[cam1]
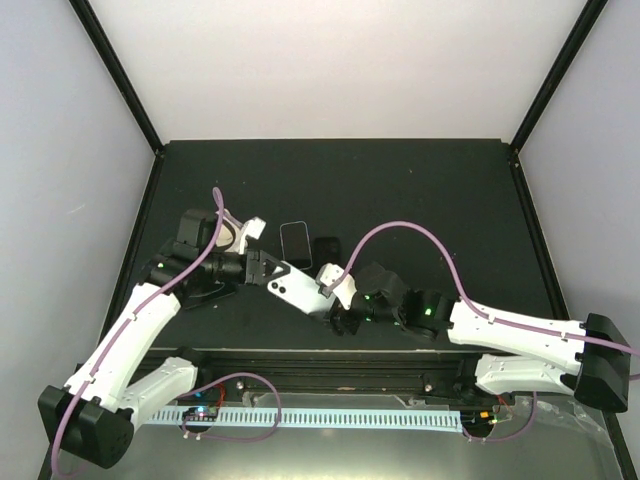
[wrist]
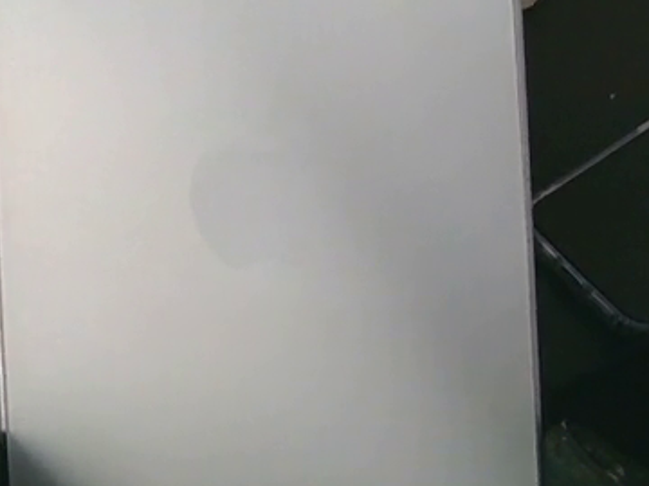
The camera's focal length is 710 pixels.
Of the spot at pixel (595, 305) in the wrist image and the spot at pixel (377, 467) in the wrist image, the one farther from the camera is the spot at pixel (595, 305) in the wrist image.
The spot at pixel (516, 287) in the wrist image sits 9.5 cm from the camera.
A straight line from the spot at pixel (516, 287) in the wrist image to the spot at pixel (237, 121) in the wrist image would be 4.2 cm long.
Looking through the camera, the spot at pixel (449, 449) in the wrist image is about 9.4 cm away.
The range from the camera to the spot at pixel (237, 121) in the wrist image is 8.9 cm.
